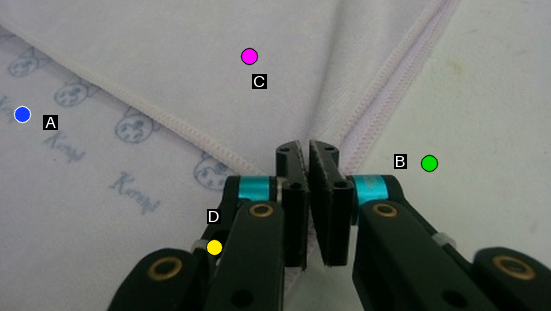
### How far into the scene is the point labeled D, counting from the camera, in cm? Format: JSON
{"value_cm": 6.6}

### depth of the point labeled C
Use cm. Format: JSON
{"value_cm": 16.4}

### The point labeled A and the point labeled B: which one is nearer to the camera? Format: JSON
{"value": "point labeled B"}

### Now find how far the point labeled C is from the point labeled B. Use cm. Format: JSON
{"value_cm": 11.1}

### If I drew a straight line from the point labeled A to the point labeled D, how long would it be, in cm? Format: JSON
{"value_cm": 15.9}

